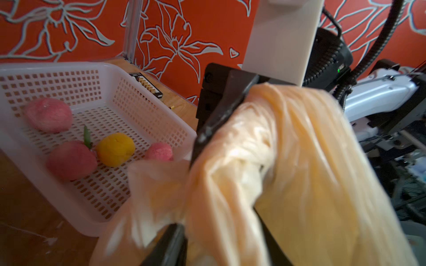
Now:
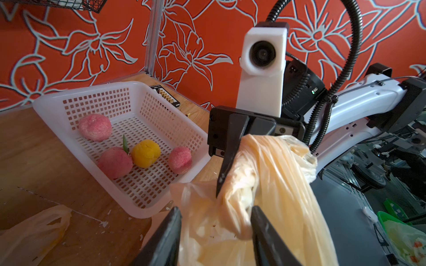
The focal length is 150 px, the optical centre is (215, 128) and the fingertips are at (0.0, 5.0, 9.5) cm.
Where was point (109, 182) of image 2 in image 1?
[53, 187]
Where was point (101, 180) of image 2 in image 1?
[42, 183]
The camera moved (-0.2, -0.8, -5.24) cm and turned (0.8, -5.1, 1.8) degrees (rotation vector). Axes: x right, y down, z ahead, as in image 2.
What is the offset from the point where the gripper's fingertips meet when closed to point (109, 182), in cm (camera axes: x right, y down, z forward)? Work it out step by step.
Match in image 1: (53, 187)
Lens distortion: small
Without the rotation = (53, 187) rotated by (-0.8, 5.1, -1.8) degrees = (80, 189)
Shift in x = 80 - 109 = -29 px
Pixels from centre = 80 - 215 = -135 px
Depth = (focal length · move right - pixels from centre · move ahead) / shift = (150 · (-0.2) - (-135) · (-5.24)) / (-29) = (-30 - 707.4) / (-29) = -737.4 / (-29) = 25.4 cm
Right of the camera ≈ -18.1 cm
Down from the camera ≈ 8.6 cm
From the fingertips = (right, down, depth) - fingertips = (-18.1, 8.6, 25.4) - (0.0, 5.0, 9.5) = (-18.1, 3.6, 15.9) cm
Would closing now pinch that exact spot? no
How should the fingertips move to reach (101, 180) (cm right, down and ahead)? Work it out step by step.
Match in image 1: (42, 183)
Lens distortion: small
Without the rotation = (42, 183) rotated by (-0.8, 5.1, -1.8) degrees = (71, 185)
Shift in x = 71 - 101 = -30 px
Pixels from centre = 71 - 215 = -144 px
Depth = (focal length · move right - pixels from centre · move ahead) / shift = (150 · (-0.2) - (-144) · (-5.24)) / (-30) = (-30 - 754.56) / (-30) = -784.56 / (-30) = 26.2 cm
Right of the camera ≈ -20.1 cm
Down from the camera ≈ 8.5 cm
From the fingertips = (right, down, depth) - fingertips = (-20.1, 8.5, 26.2) - (0.0, 5.0, 9.5) = (-20.1, 3.5, 16.7) cm
Would closing now pinch that exact spot? no
